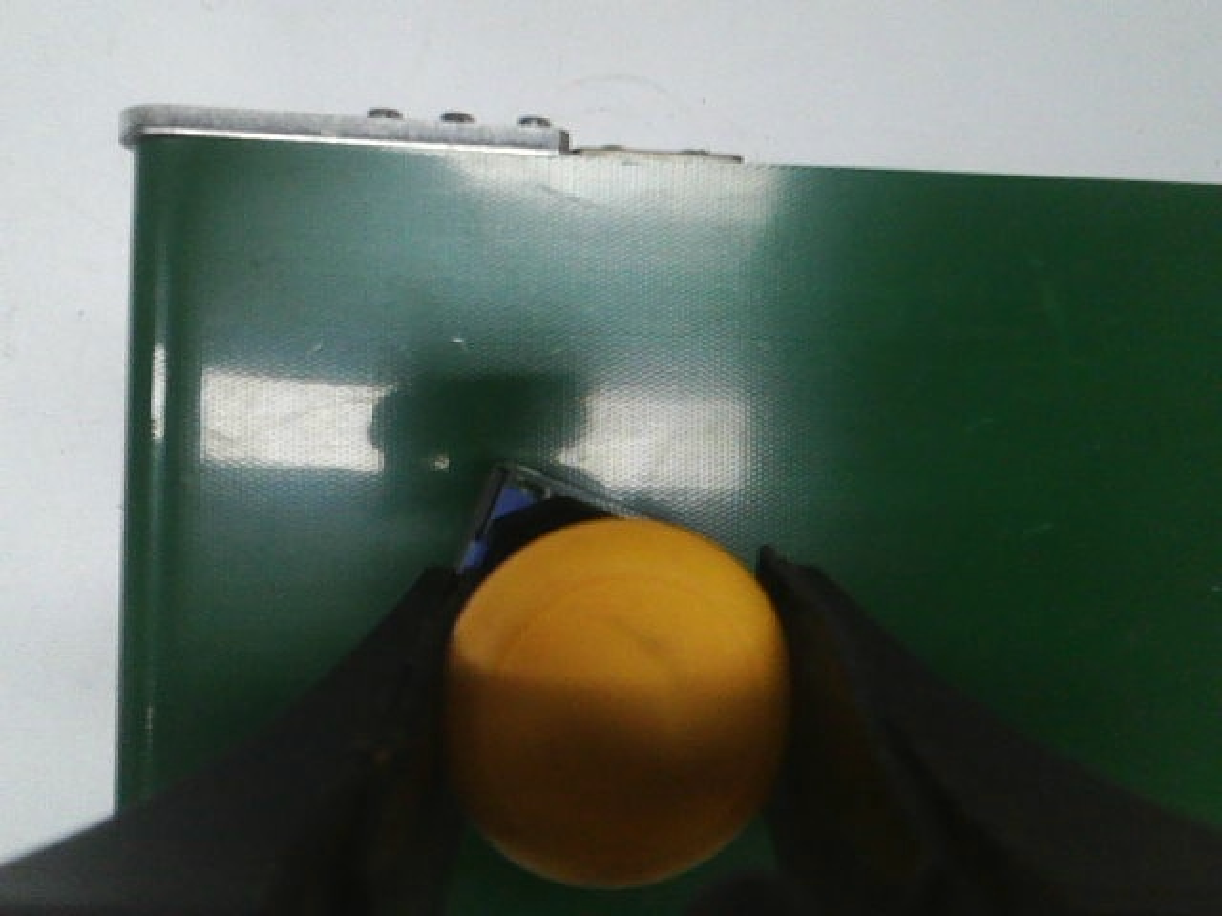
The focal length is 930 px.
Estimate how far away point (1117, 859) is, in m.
0.062
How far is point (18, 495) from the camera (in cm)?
23.0
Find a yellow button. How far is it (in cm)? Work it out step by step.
Location: (617, 672)
Edge pixels: (447, 703), (787, 703)
Span in the image = 787 - 447 = 340 px
Actual span: about 3.8 cm
Distance from the camera = focal length * actual span / span in the image = 930 * 3.8 / 340 = 10.4 cm
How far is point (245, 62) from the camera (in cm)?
23.8
